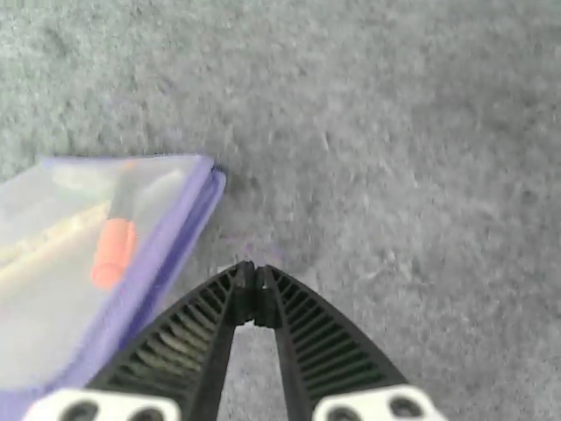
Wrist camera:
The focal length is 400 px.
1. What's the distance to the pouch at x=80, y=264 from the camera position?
280 mm
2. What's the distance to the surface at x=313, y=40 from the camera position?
270 mm
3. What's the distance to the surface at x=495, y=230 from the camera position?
263 mm
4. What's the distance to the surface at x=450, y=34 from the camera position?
259 mm
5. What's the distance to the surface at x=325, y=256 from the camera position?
279 mm
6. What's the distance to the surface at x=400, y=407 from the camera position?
75 mm
